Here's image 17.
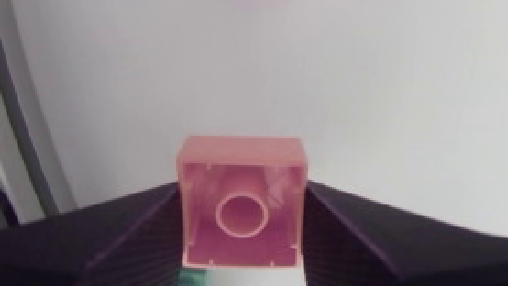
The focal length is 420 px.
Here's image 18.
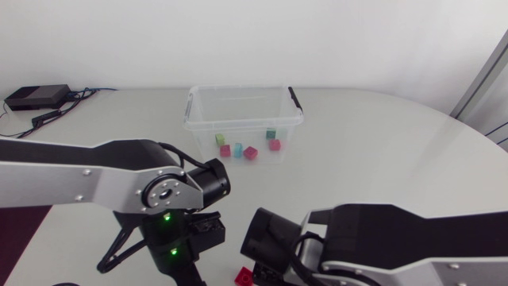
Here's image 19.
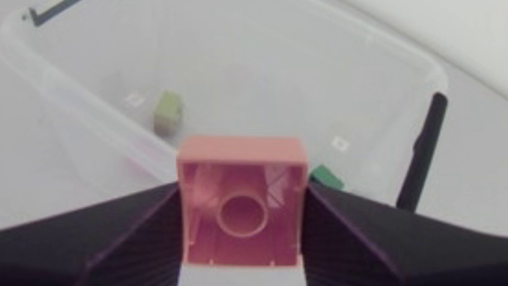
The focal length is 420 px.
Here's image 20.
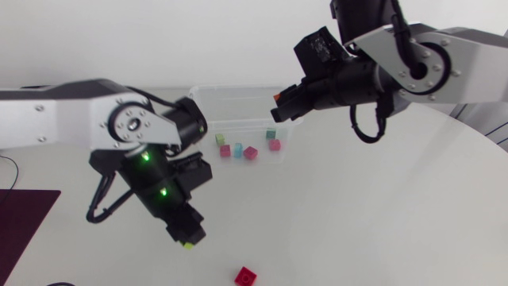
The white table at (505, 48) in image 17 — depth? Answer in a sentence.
I'd estimate 5.5 inches.

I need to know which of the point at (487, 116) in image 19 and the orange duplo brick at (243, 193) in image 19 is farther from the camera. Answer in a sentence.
My answer is the point at (487, 116) in image 19.

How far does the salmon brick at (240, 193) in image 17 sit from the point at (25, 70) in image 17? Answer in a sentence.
I get 3.8 inches.

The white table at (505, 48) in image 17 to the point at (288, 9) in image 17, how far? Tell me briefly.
Looks like 3.5 inches.

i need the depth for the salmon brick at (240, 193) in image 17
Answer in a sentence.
It's 3.8 inches away.

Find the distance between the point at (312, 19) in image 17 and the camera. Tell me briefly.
Depth: 5.4 inches.

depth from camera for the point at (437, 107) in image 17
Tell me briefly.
Somewhere near 5.7 inches.

